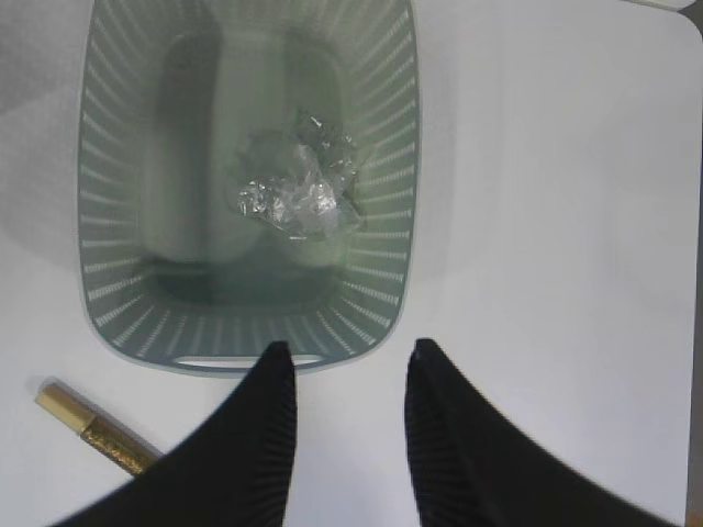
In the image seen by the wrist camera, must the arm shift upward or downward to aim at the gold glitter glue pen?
down
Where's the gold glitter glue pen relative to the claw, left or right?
left
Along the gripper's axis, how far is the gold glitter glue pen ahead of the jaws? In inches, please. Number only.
5.5
